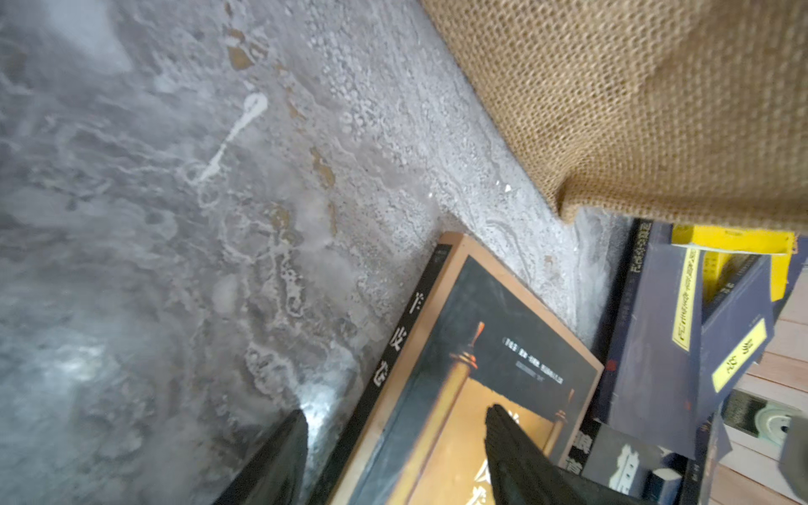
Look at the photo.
the yellow label near (719, 377) approach depth from the fingertips: 16 cm.
sideways move to the yellow book near (719, 239): Right: 25 cm.
fingertip-to-yellow label near (719, 377) lateral offset: Right: 35 cm.
estimated depth of the yellow book near (719, 239): 22 cm.
